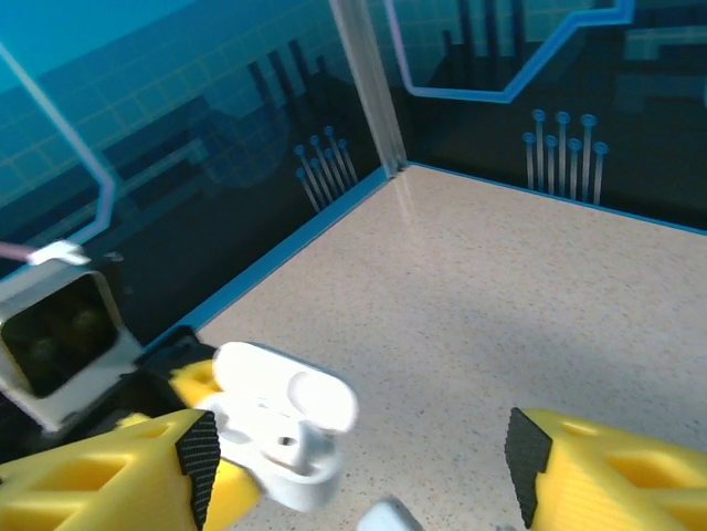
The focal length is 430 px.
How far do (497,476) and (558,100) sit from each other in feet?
1.643

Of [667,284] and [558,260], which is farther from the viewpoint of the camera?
[558,260]

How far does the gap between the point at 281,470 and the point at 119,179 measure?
0.626 metres

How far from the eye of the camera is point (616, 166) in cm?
60.0

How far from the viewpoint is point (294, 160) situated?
0.818 m

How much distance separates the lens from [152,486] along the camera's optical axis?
6.6cm

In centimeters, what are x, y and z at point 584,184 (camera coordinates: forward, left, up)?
(65.6, -35.1, 13.1)

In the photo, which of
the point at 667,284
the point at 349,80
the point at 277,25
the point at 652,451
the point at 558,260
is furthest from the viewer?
the point at 349,80

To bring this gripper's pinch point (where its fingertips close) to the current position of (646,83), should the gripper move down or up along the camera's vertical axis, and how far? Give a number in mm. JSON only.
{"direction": "up", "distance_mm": 256}

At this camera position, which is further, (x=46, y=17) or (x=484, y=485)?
(x=46, y=17)

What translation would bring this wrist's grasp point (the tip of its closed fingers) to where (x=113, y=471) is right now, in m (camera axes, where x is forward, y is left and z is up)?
(-0.024, 0.041, 0.002)

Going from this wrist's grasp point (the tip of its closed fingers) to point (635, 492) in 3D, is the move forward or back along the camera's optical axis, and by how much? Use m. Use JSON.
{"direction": "back", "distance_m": 0.036}

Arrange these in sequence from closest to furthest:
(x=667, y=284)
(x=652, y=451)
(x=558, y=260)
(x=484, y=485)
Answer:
(x=652, y=451) → (x=484, y=485) → (x=667, y=284) → (x=558, y=260)

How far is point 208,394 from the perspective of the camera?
0.185m

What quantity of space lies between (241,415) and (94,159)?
59.7cm

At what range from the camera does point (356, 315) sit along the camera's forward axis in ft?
2.069

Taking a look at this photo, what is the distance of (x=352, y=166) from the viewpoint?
91.1cm

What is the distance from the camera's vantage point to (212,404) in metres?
0.167

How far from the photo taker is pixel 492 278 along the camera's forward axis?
0.601 m

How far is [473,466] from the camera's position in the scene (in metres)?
0.425

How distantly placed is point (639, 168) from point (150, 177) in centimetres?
70.8

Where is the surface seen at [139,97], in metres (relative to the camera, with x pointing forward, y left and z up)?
(0.623, 0.313, 0.250)

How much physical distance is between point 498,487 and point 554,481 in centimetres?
38.6

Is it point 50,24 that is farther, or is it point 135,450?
point 50,24

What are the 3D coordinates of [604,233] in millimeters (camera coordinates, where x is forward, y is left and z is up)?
(596, -346, 50)

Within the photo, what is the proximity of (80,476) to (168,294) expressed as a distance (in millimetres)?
735

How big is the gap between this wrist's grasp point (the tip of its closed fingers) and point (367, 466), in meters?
0.406
